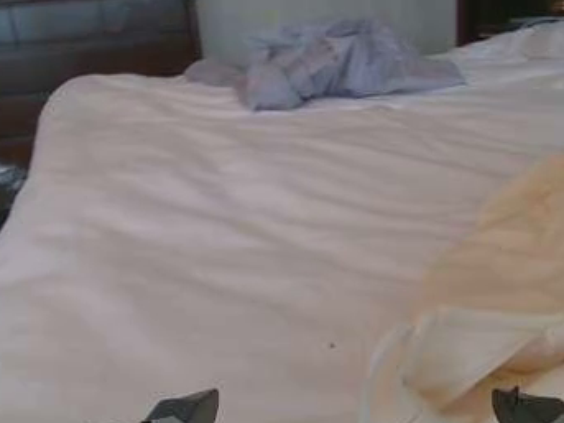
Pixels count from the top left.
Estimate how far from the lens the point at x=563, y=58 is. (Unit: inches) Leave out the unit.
53.4
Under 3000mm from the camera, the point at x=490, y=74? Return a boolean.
true
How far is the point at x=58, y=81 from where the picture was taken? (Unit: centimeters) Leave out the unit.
287.8
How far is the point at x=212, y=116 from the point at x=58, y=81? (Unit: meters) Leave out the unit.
2.062
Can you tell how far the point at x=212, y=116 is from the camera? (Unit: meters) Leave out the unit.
1.041
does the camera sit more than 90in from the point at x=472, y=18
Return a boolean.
true
